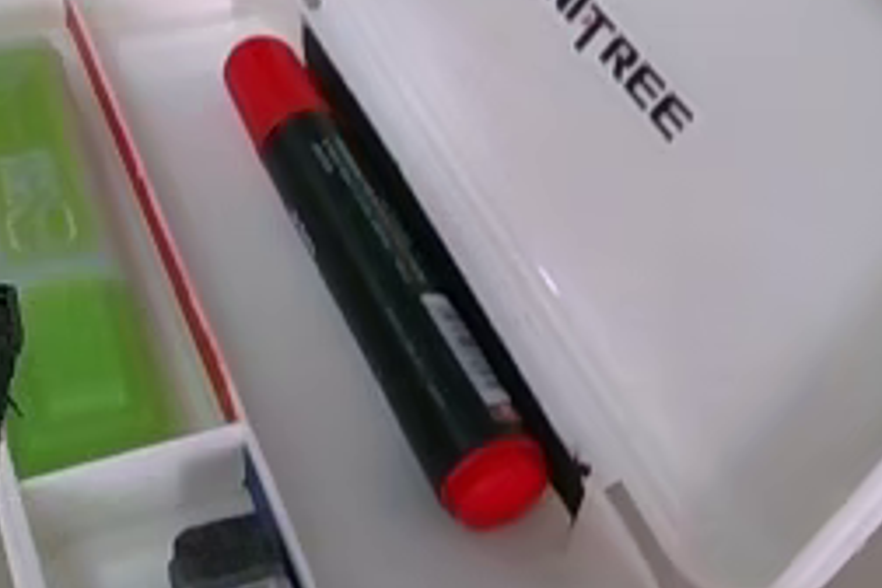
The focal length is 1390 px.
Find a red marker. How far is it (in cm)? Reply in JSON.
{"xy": [481, 460], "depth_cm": 21.7}
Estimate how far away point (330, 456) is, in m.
0.237
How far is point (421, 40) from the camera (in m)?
0.278
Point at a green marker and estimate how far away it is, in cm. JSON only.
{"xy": [92, 397], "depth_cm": 22.3}
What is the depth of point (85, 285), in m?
0.242
